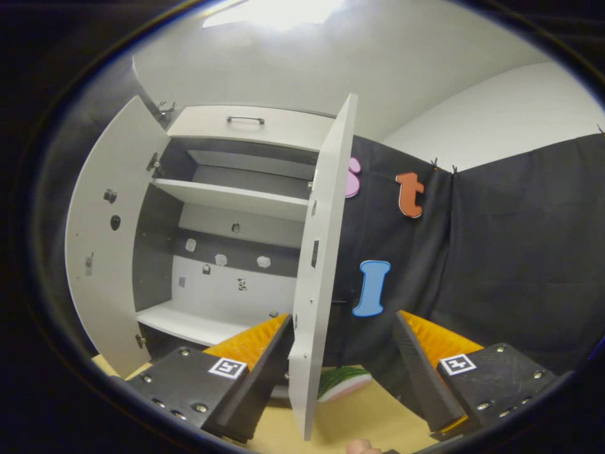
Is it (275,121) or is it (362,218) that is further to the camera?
(362,218)

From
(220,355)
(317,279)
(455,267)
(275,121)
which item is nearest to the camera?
(220,355)

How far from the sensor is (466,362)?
0.149 feet

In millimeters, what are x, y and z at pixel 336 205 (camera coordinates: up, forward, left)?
(28, 222, -37)

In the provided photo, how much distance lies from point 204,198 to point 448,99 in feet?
6.968

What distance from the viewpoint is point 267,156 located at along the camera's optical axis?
21.97 inches

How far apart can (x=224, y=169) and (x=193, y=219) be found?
24.3cm

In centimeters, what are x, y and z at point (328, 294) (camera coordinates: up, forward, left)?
(-8.3, 20.8, -2.6)

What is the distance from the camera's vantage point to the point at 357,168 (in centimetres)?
88.5

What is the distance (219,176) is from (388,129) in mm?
2052

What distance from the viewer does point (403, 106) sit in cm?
149.3

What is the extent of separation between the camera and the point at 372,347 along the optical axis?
0.820m

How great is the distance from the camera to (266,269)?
0.714 metres

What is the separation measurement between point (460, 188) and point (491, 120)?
2.285 feet

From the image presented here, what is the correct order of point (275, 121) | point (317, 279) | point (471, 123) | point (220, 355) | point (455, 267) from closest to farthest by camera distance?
point (220, 355) < point (317, 279) < point (275, 121) < point (455, 267) < point (471, 123)

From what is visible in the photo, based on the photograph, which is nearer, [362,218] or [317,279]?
[317,279]

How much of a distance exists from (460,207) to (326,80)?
5.344 ft

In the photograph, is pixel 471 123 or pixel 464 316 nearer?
pixel 464 316

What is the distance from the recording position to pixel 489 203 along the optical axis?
0.680 meters

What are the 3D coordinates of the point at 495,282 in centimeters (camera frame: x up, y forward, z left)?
(-28.4, 55.0, -83.3)

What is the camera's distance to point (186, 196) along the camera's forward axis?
1.873 ft

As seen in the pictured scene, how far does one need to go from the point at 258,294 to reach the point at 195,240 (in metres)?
0.325

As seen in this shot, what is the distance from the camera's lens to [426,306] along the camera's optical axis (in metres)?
0.825
